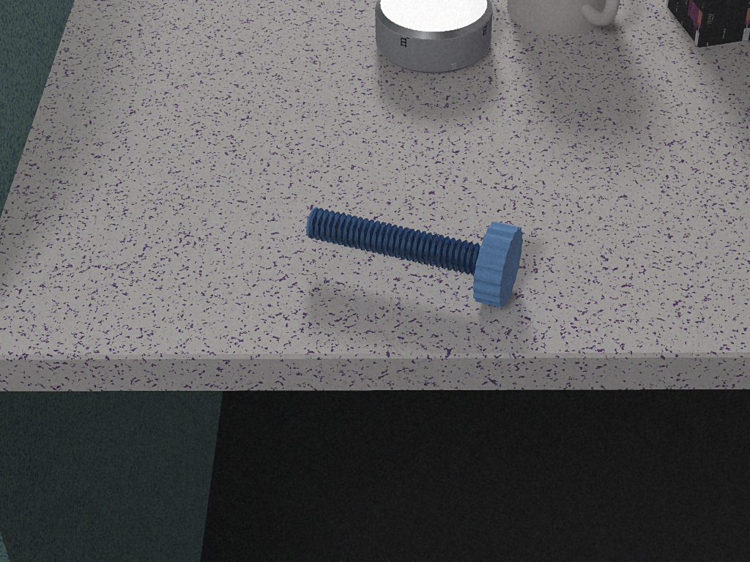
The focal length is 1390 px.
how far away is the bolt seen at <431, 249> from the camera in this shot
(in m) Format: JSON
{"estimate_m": 0.807}
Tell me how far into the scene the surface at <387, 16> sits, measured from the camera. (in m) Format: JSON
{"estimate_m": 0.990}
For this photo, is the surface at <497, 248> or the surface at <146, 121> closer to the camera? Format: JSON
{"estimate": "surface at <497, 248>"}
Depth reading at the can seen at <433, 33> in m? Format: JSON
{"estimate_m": 0.974}
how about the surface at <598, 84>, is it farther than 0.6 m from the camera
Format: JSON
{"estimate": true}
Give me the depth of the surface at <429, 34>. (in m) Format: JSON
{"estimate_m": 0.974}
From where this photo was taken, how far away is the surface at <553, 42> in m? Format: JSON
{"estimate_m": 1.025}
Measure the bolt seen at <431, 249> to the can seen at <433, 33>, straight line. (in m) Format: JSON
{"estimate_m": 0.229}
